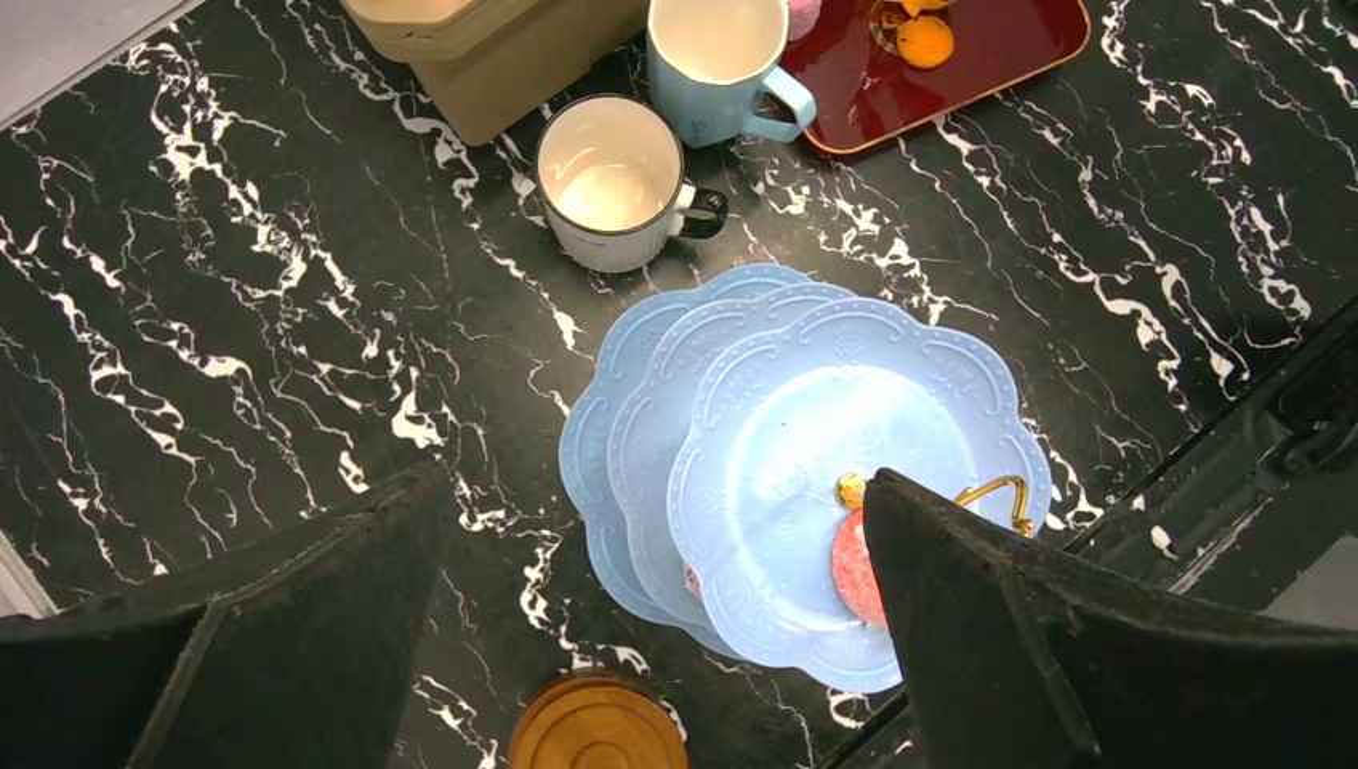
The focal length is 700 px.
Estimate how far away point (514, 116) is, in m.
0.486
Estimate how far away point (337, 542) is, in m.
0.098
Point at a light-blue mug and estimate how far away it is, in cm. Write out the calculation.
Pixel: (715, 39)
Edge pixels: (648, 75), (781, 67)
Span in pixels = √((781 - 648)² + (75 - 67)²) = 133 px
True span ≈ 8.0 cm
Depth = focal length × true span / span in pixels = 700 × 8.0 / 133 = 42.1 cm
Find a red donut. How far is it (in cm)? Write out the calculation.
Pixel: (851, 567)
Edge pixels: (842, 523), (863, 618)
Span in pixels = √((863 - 842)² + (618 - 523)²) = 97 px
True span ≈ 4.1 cm
Depth = focal length × true span / span in pixels = 700 × 4.1 / 97 = 29.6 cm
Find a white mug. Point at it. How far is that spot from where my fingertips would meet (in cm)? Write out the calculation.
Where the fingertips would meet: at (655, 474), depth ≈ 14.9 cm
White mug: at (625, 204), depth ≈ 40.7 cm
Forward = object depth - fingertip depth = 40.7 - 14.9 = 25.8 cm
Right of the fingertips ≈ -2.2 cm
Down from the fingertips ≈ -12.8 cm
Total distance = √(forward² + right² + down²) = √(25.8² + (-2.2)² + (-12.8)²) = 28.9 cm
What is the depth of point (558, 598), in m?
0.474
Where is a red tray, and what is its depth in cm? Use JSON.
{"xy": [1020, 36], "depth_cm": 52.8}
